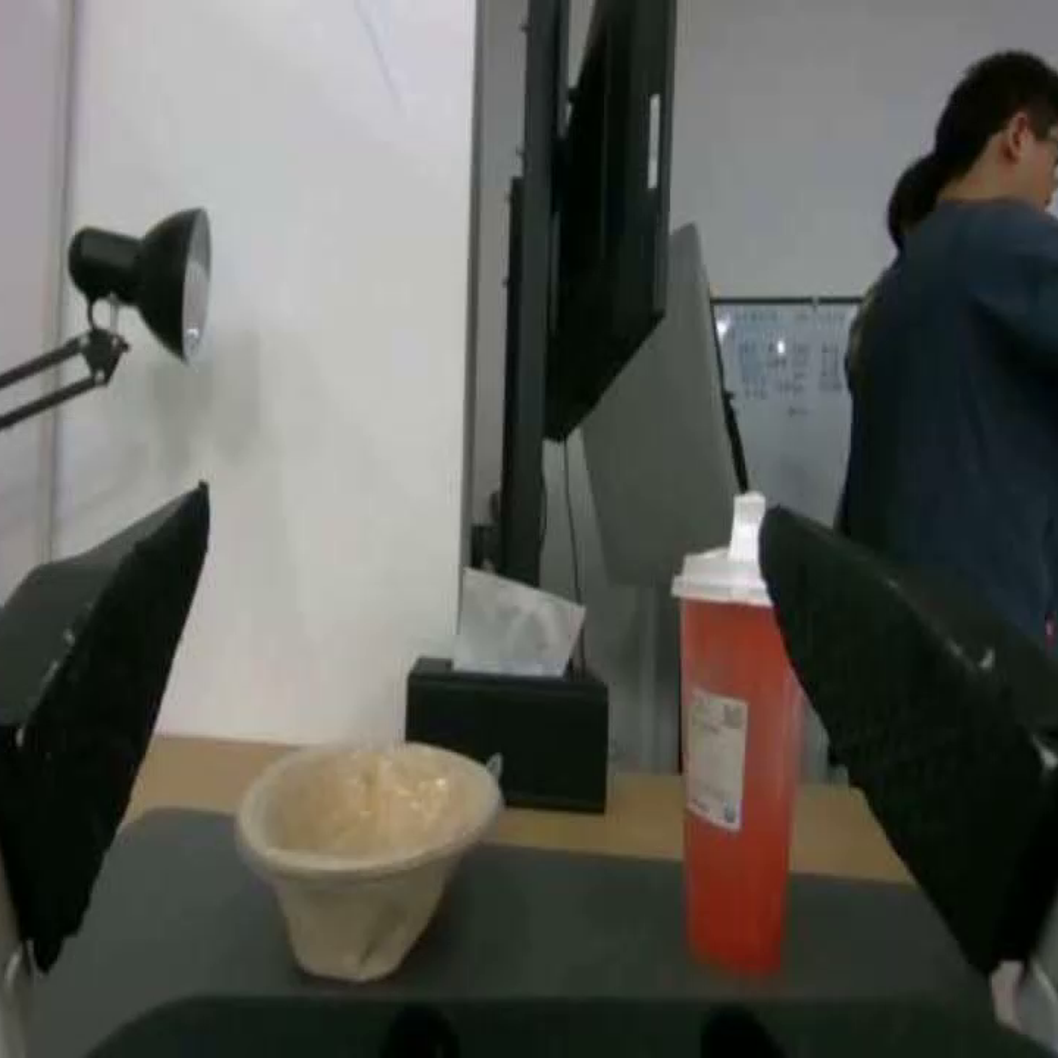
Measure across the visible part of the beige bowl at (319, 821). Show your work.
Actual span ≈ 12.7 cm
Edge pixels: (256, 780), (438, 897)
Apparent span = √((438 − 256)² + (897 − 780)²) = 216 px
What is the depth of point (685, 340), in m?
1.71
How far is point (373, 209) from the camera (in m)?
0.90
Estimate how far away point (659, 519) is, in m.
1.99
